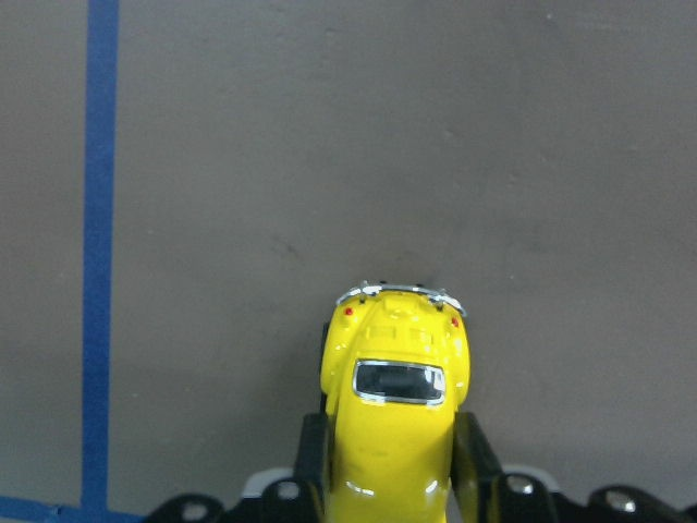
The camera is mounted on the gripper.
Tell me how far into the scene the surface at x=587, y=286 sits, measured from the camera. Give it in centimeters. Estimated at 16.9 centimeters.
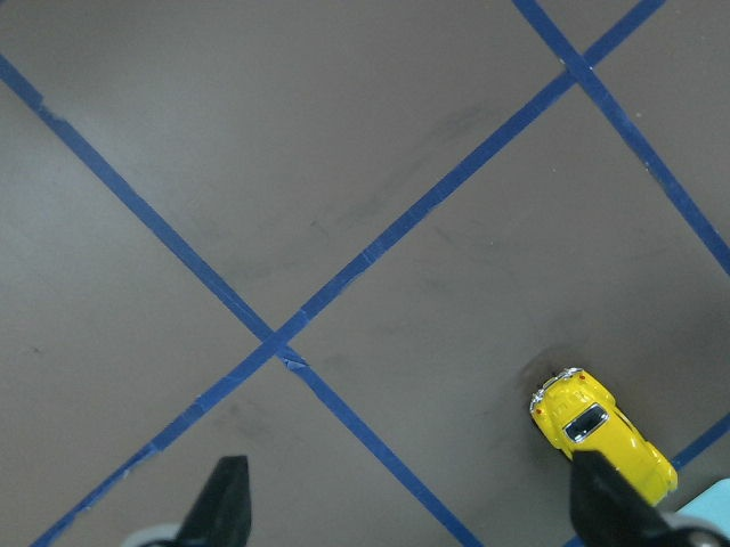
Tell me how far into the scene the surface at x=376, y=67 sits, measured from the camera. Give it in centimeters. Estimated at 29.7 centimeters.
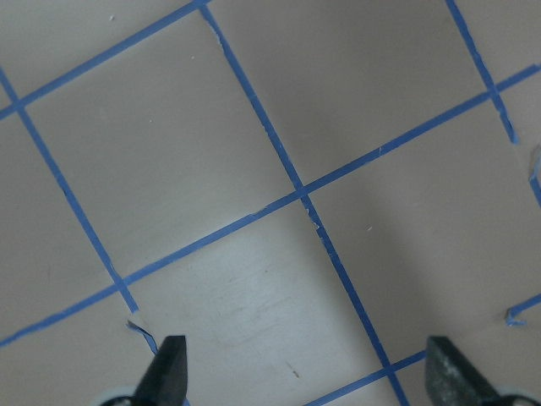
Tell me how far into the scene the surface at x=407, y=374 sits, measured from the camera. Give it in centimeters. Estimated at 48.0 centimeters.
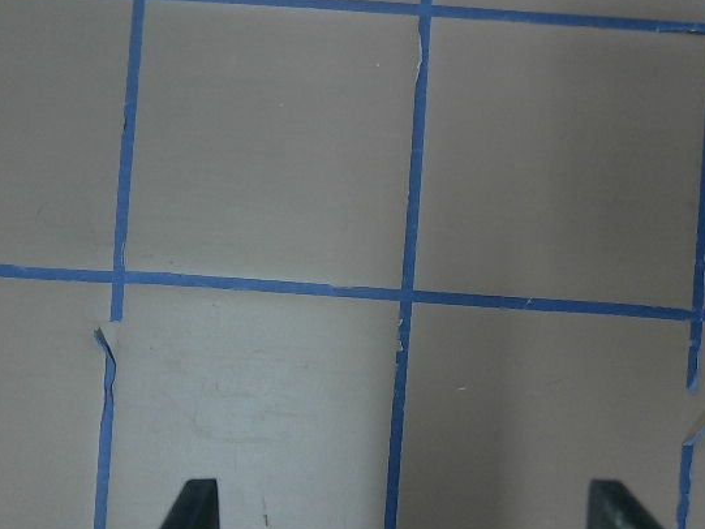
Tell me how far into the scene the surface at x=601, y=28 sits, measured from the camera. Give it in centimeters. Estimated at 50.7 centimeters.
